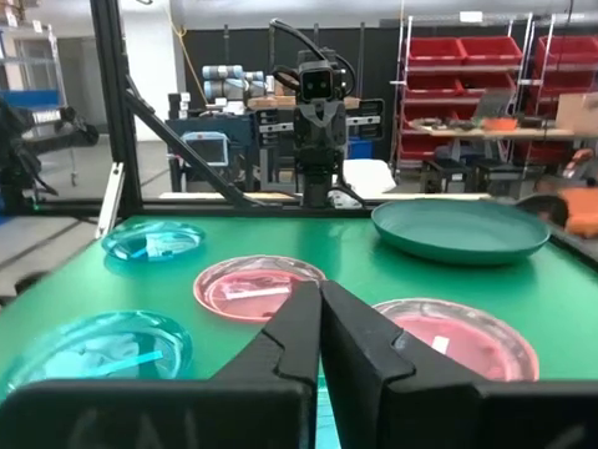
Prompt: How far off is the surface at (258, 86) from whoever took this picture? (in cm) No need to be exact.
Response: 281 cm.

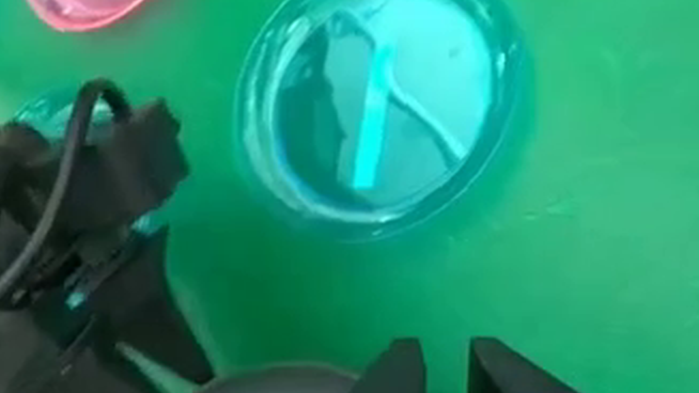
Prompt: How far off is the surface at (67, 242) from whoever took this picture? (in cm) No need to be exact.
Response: 27 cm.

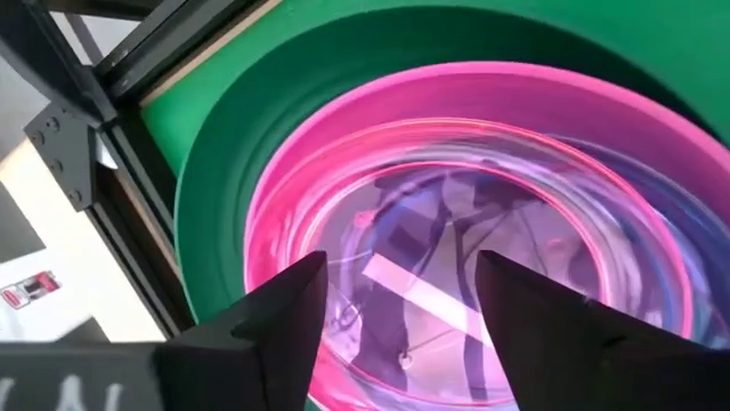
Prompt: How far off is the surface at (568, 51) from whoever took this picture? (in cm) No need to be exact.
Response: 12 cm.

